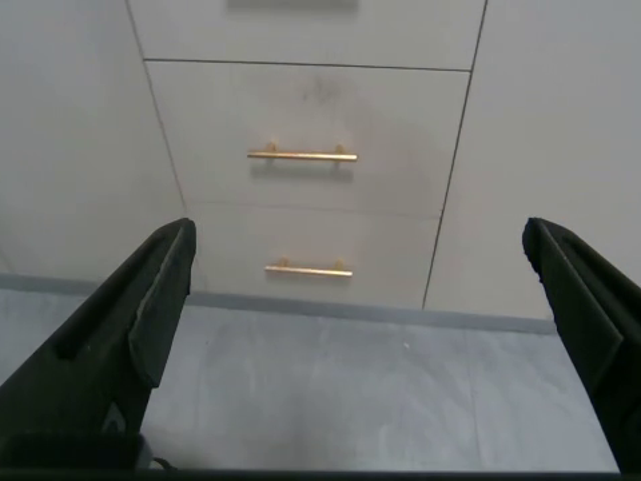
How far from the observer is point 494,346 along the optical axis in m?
0.87

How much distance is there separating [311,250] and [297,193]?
0.412 feet

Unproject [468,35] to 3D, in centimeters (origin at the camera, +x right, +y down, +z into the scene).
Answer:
(16.7, -23.2, 49.2)

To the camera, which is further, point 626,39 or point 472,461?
point 472,461

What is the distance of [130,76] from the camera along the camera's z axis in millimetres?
567

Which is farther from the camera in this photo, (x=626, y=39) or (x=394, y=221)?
(x=394, y=221)

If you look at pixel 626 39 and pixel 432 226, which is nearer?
pixel 626 39

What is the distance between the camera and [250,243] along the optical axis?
763mm

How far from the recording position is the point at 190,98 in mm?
579

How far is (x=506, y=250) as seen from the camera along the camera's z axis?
0.72 m

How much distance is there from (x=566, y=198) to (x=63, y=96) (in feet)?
2.36

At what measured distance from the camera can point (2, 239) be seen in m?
0.84

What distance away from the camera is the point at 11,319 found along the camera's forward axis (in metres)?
0.98

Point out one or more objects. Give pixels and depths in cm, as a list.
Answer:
- drawers (305, 120): 58.6 cm

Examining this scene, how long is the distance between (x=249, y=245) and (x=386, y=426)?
15.75 inches

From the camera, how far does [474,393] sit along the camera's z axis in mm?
806

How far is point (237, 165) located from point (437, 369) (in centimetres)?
53.3

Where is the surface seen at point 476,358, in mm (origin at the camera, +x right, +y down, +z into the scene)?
(303, 230, 851)
